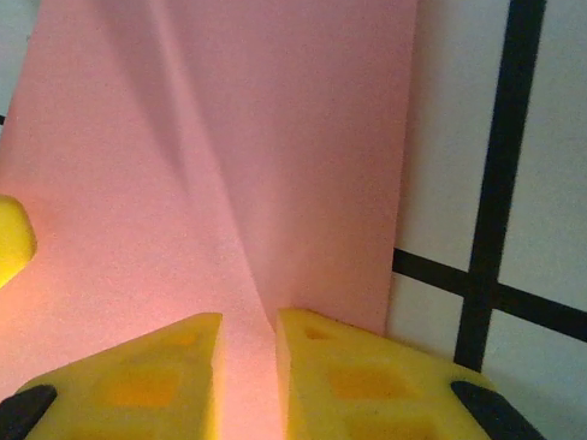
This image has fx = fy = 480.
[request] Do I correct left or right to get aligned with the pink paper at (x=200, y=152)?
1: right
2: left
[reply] 2
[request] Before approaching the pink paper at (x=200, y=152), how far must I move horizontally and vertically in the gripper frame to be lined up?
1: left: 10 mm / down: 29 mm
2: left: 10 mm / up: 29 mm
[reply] 2
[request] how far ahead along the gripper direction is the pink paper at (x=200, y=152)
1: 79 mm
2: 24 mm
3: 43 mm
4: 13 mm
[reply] 2
